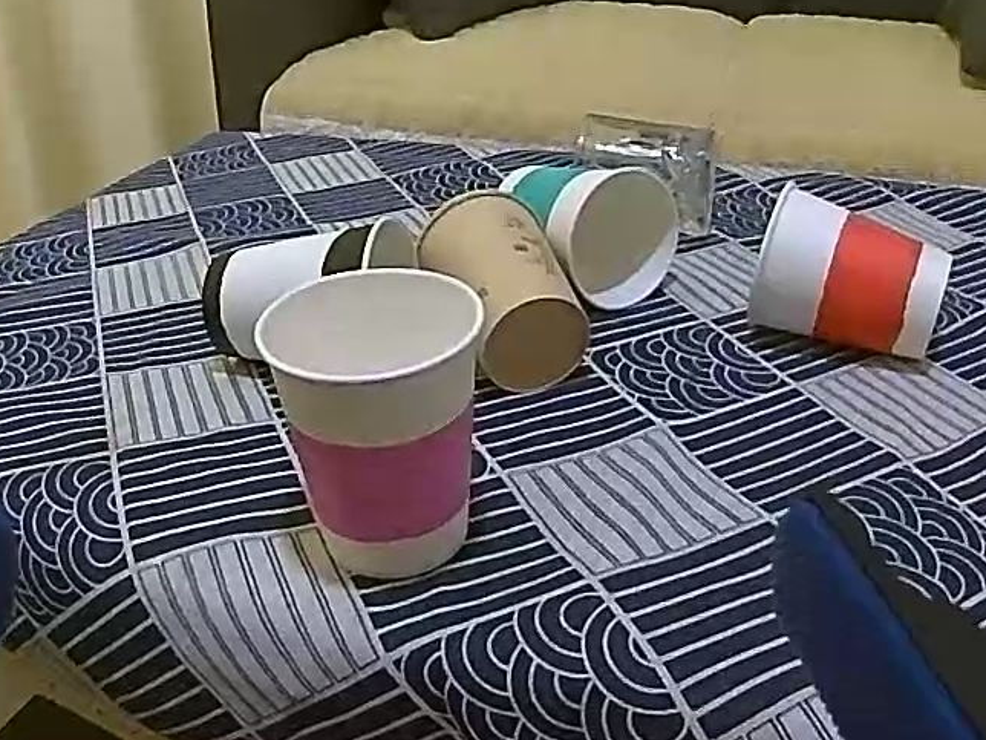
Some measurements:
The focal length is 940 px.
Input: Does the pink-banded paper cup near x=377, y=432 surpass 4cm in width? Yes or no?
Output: yes
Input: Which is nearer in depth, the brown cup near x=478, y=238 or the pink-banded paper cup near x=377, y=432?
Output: the pink-banded paper cup
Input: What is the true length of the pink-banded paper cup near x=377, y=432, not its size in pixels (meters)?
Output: 0.107m
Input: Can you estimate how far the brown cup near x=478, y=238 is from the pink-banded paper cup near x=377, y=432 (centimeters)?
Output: 17.5cm
